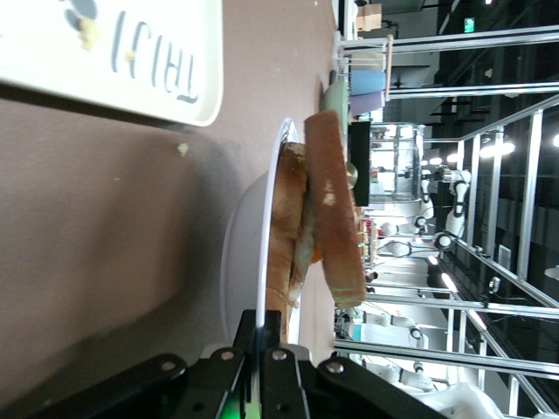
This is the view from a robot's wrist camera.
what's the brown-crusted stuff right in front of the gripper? It's slices of bread.
In the actual world, pixel (269, 325) is how far from pixel (106, 158)? In inches, please. A rough figure will do. approx. 4 inches
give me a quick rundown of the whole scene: The view is turned sideways, showing a brownish tabletop with a pale dish of bread slices right by the black gripper. A white piece with dark lettering and some crumbs sits on the same table. Behind it is a workspace with metal framing, white robot arms and overhead lights.
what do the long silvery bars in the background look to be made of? They look like metal, probably aluminum.
